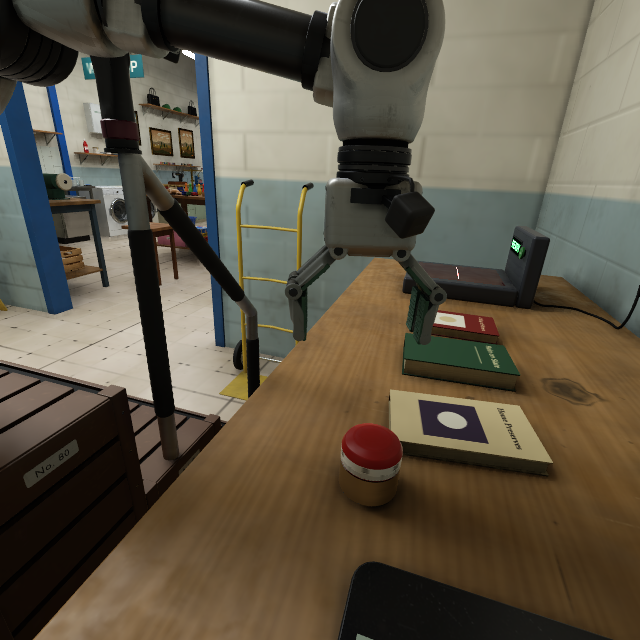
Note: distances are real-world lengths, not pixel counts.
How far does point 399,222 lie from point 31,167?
3482mm

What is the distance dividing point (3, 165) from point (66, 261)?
40.28 inches

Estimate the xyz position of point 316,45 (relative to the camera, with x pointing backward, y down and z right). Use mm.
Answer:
(-318, -243, -3)

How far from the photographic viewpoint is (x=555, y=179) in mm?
1589

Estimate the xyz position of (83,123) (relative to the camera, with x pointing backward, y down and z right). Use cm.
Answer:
(-633.5, -347.0, -417.7)

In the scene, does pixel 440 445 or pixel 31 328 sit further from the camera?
pixel 31 328

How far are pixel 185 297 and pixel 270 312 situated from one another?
1.584 metres

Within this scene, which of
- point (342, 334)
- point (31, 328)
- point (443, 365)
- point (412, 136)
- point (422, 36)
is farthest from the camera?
point (31, 328)

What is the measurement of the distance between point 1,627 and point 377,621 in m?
0.498

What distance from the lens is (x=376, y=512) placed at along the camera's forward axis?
1.160 feet

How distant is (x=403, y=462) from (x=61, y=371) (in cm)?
247.7

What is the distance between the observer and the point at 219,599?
0.904 ft

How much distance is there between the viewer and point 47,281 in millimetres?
2947

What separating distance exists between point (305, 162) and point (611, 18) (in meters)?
1.343

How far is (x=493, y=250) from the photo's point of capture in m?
1.870

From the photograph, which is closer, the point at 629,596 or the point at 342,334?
the point at 629,596

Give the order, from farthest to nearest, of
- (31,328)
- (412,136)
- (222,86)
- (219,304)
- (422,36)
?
(31,328) → (219,304) → (222,86) → (412,136) → (422,36)

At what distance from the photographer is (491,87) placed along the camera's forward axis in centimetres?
164.1

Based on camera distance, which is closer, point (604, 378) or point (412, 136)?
point (412, 136)

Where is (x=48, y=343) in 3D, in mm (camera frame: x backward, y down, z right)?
(-2556, 167, -1935)

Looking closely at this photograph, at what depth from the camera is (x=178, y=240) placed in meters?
4.968

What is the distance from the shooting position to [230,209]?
2242mm

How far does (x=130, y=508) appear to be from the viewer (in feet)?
2.090
